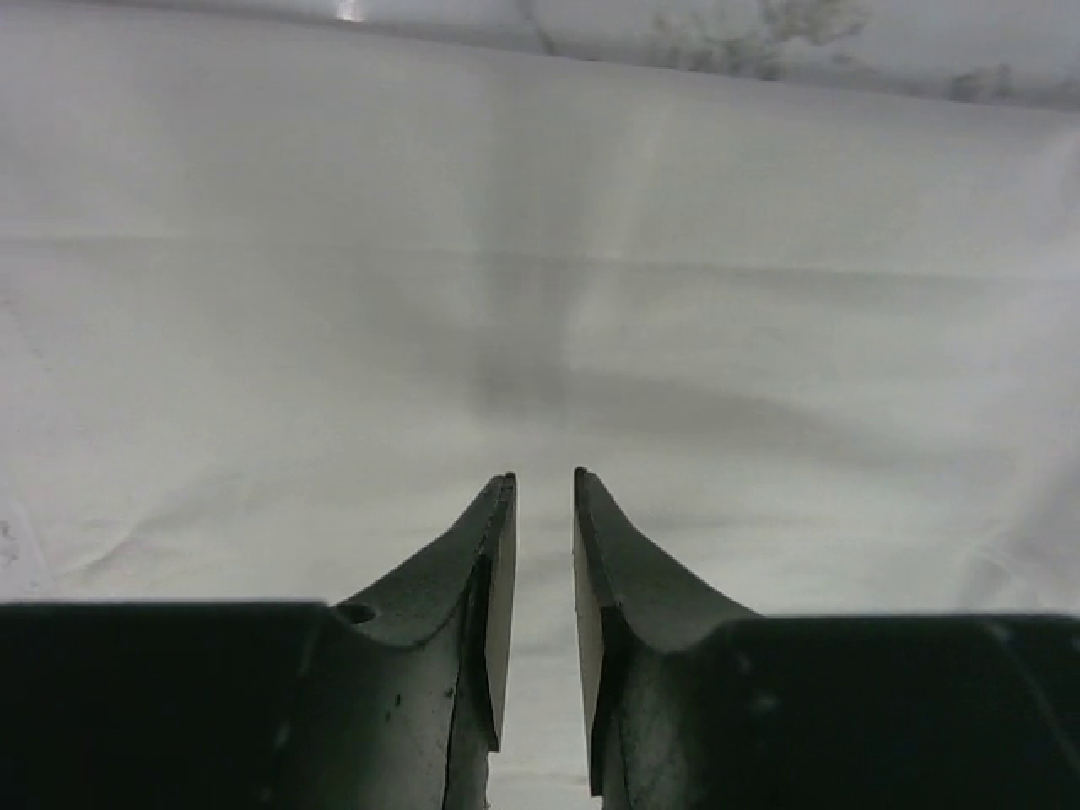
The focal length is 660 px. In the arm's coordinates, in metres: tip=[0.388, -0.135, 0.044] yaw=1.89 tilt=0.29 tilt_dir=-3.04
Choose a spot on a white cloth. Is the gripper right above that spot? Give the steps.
White cloth: at (331, 277)
Going straight down, the gripper lands at: (535, 411)
Offset right in the image: about -0.046 m
Offset up in the image: about 0.040 m
Image right, in the arm's axes = (cos(yaw), sin(yaw)) = (cos(1.89), sin(1.89)) = (-0.314, 0.949)
Image up, in the arm's axes = (-sin(yaw), cos(yaw)) = (-0.949, -0.314)
Move = offset right * image right + offset up * image up = -0.046 * (-0.314, 0.949) + 0.040 * (-0.949, -0.314) = (-0.024, -0.056) m
New position = tip + move = (0.388, -0.135) + (-0.024, -0.056) = (0.364, -0.191) m
Distance to move = sqrt((-0.024)^2 + (-0.056)^2) = 0.061 m
Lined up (within 0.02 m)? 0.061 >= 0.02, so no
